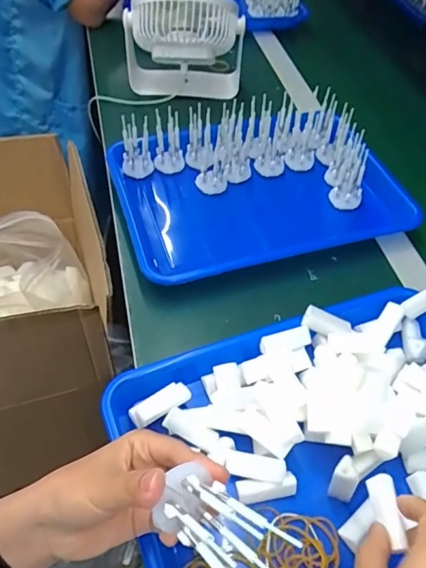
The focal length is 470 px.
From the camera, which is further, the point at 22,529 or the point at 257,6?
the point at 257,6

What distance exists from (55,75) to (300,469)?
0.92m

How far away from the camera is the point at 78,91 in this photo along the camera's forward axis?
102.2 centimetres

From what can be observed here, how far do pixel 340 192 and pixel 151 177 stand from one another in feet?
0.78

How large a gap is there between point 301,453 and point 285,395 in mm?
48

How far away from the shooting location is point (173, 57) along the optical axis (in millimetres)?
688

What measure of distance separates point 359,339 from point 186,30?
0.48 m

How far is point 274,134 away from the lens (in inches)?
24.04

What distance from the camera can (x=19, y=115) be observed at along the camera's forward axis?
106.7cm

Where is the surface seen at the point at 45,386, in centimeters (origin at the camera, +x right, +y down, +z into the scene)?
(-22.1, 13.6, 62.3)

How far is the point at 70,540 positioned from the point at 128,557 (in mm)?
758

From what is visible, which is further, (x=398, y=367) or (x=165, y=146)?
(x=165, y=146)

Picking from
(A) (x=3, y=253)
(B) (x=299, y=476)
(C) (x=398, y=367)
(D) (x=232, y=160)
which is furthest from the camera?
(A) (x=3, y=253)

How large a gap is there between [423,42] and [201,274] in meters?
0.83

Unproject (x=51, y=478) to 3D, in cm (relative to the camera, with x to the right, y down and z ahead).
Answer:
(-10.2, 12.4, 29.6)

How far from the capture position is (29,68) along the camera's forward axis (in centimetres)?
102.9

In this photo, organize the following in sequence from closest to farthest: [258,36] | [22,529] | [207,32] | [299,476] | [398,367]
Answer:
[22,529], [299,476], [398,367], [207,32], [258,36]

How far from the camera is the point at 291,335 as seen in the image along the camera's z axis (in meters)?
0.43

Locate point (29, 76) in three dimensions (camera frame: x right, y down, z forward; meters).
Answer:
(-0.395, -0.446, 1.044)

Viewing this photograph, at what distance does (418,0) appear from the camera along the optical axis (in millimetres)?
977

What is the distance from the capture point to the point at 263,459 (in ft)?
1.18

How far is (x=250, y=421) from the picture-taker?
371mm

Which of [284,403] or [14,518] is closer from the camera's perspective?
[14,518]
